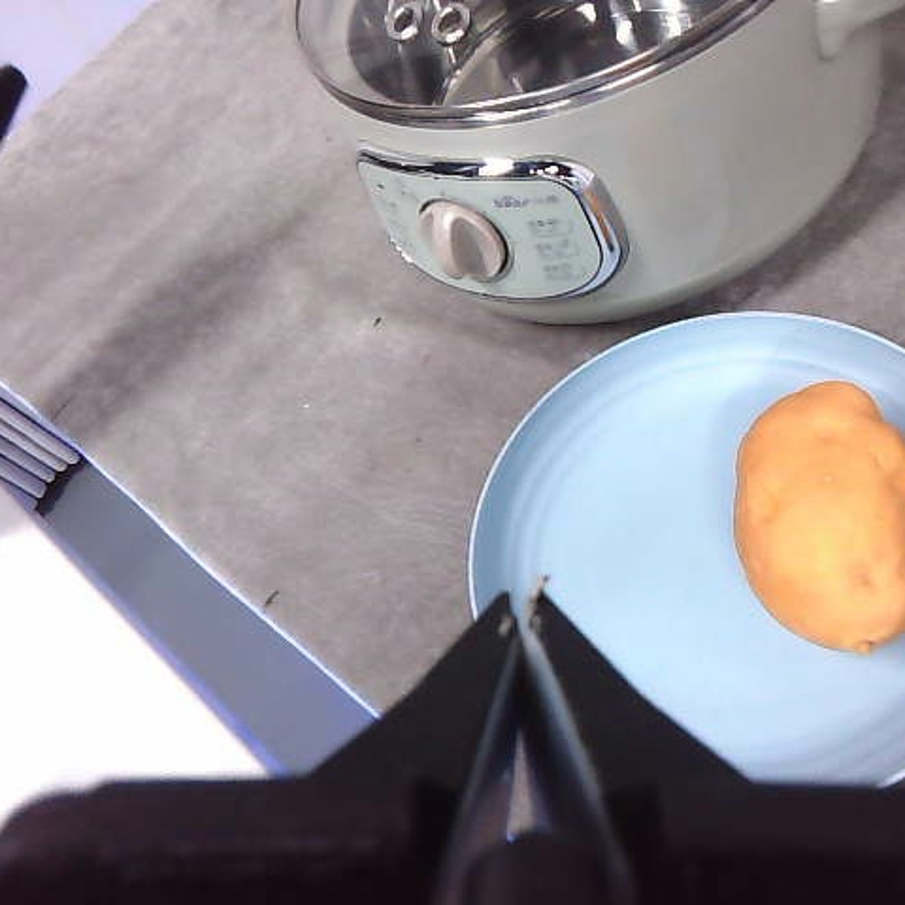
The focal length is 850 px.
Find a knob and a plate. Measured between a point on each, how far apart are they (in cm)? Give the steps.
Knob: at (466, 244), depth ≈ 34.6 cm
Plate: at (606, 500), depth ≈ 35.9 cm
Difference across the image ≈ 12.0 cm
Depth difference = 35.9 − 34.6 = 1.3 cm
Distance = √(difference across the image² + depth difference²) = √(12.0² + 1.3²) = 12.1 cm
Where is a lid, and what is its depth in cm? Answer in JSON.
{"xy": [510, 74], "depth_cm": 45.7}
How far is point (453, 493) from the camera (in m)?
0.392
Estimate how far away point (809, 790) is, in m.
0.058
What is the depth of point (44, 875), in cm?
5.2
